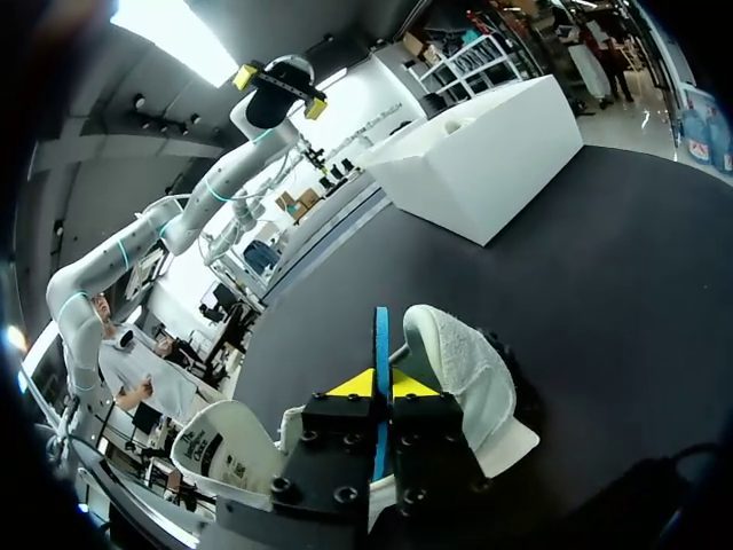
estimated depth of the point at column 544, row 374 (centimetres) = 14.2
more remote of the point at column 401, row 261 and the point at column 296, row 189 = point at column 296, row 189
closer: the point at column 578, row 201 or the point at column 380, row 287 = point at column 578, row 201
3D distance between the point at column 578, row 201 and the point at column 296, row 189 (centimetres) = 435.7
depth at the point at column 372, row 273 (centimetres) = 44.9
